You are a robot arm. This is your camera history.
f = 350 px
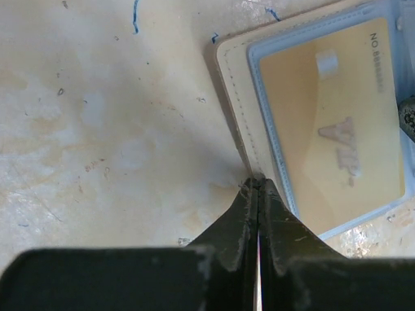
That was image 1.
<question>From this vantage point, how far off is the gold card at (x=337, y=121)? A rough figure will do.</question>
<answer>0.14 m</answer>
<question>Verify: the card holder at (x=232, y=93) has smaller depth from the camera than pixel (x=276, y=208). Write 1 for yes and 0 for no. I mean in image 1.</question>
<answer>0</answer>
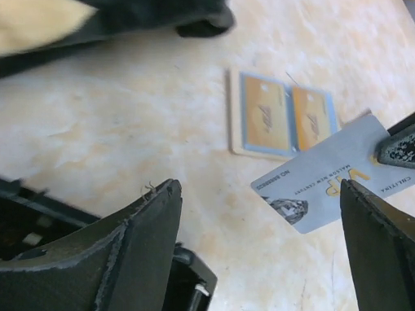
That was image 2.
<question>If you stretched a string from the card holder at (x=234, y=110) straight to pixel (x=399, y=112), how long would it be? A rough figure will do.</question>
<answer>0.29 m</answer>
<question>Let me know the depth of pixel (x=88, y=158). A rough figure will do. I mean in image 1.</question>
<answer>0.14 m</answer>
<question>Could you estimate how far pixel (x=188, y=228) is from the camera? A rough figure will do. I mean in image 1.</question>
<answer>0.16 m</answer>
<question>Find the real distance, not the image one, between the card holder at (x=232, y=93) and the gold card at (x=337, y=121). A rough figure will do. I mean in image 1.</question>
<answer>0.05 m</answer>
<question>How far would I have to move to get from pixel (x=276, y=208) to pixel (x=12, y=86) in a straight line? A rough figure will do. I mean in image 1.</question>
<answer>0.10 m</answer>
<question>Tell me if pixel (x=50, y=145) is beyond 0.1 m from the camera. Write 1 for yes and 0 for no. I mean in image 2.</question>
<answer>1</answer>
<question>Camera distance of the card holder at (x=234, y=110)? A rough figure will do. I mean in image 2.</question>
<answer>0.38 m</answer>
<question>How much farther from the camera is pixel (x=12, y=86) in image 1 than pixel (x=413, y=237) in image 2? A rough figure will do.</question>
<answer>0.04 m</answer>
